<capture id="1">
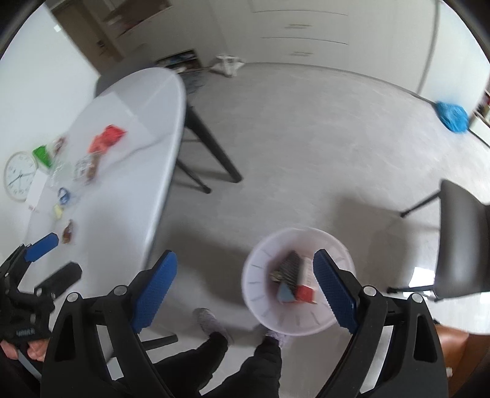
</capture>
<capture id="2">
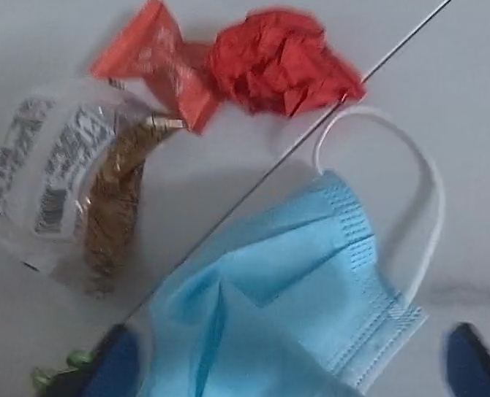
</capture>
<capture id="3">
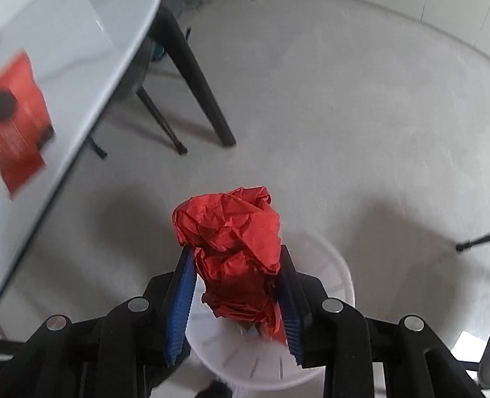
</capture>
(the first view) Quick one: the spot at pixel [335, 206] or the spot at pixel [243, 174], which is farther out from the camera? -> spot at pixel [243, 174]
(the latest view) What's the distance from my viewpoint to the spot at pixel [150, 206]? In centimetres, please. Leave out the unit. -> 104.9
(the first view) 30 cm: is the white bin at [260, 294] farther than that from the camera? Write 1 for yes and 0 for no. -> 1
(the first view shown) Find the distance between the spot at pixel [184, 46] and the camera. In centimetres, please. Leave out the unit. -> 151.7
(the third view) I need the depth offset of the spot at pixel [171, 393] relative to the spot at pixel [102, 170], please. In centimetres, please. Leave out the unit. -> -38.6
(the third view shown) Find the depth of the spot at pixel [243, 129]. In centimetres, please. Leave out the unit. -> 111.5
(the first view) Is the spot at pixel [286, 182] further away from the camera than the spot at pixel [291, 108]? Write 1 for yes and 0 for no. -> 0
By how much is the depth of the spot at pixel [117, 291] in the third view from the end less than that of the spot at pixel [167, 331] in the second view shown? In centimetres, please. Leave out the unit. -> 5.0
